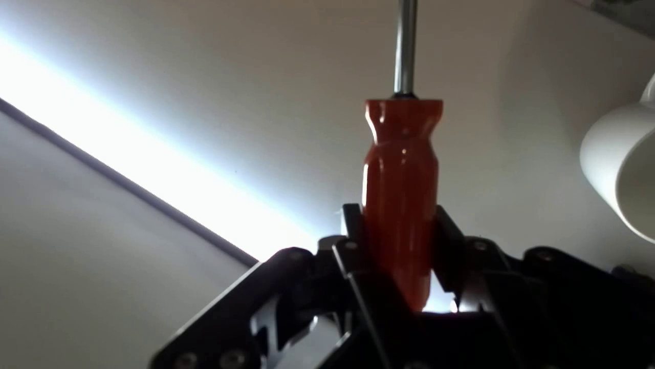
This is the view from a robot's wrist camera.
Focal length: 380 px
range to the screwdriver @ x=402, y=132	5.6 inches
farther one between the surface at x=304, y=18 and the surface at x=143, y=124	the surface at x=143, y=124
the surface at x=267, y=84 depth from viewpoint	15.9 inches
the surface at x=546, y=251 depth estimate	4.7 inches
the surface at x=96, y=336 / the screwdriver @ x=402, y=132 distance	13.5 inches
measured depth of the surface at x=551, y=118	13.3 inches
